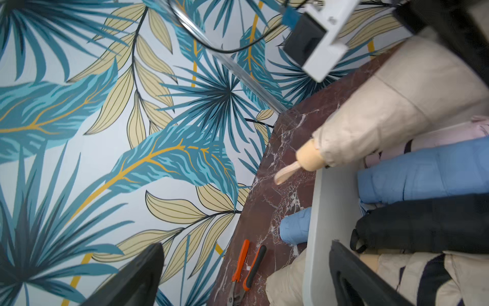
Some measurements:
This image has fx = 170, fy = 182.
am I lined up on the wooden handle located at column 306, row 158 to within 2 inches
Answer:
No.
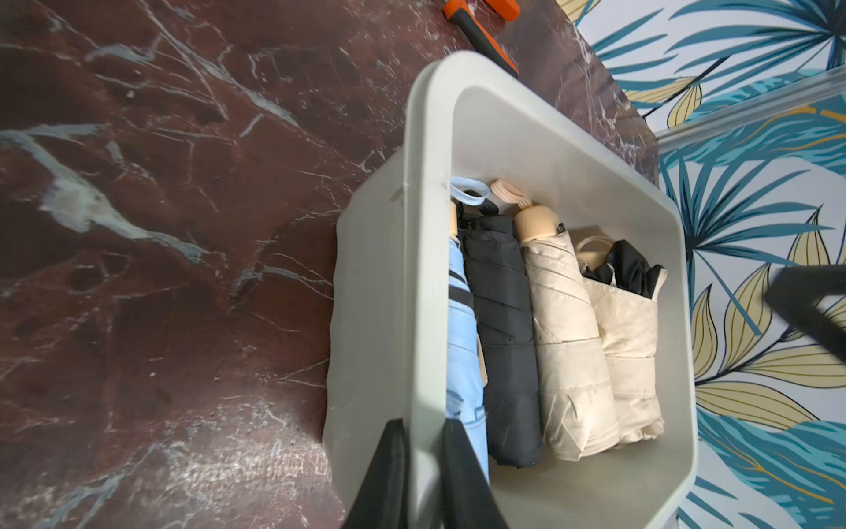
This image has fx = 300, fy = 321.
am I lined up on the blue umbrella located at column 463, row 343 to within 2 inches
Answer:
Yes.
